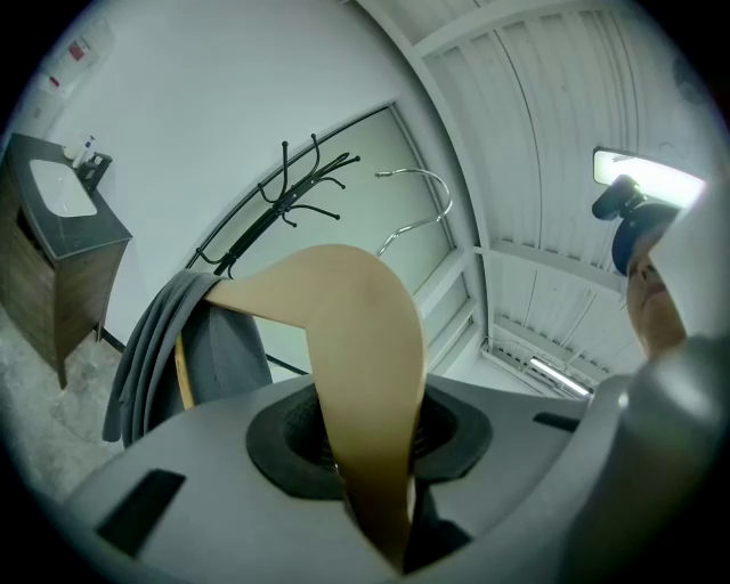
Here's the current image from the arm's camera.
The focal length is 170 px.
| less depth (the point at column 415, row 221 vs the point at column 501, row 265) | the point at column 415, row 221 |
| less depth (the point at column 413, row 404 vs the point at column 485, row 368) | the point at column 413, row 404 |
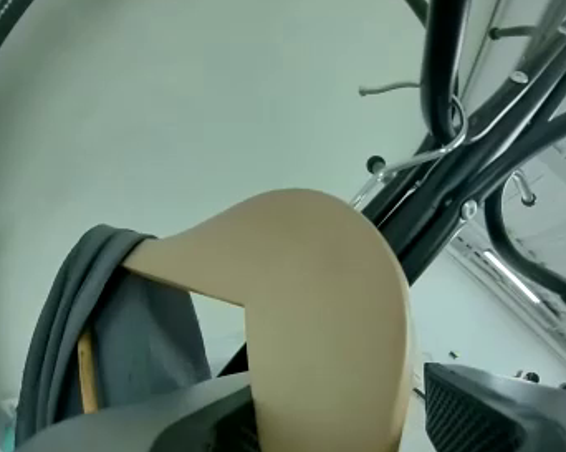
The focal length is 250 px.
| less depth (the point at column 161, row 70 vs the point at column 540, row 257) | the point at column 161, row 70 |
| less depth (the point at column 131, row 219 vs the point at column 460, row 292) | the point at column 131, row 219 |
